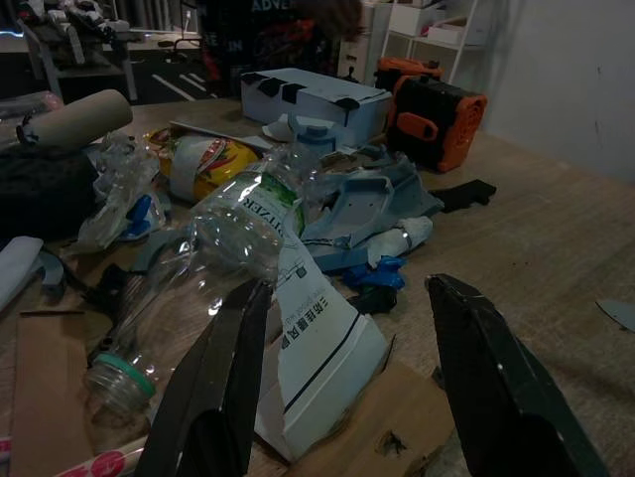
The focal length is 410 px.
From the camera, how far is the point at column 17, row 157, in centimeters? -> Somewhere near 27.1 centimeters.
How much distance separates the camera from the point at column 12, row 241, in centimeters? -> Estimated at 22.4 centimeters.
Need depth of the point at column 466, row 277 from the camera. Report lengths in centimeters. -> It's about 27.9 centimeters away.
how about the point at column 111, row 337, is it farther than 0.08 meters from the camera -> Yes.
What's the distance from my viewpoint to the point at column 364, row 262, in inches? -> The point at column 364, row 262 sits about 10.6 inches away.
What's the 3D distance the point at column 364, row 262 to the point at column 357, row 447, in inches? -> It comes to 5.1 inches.
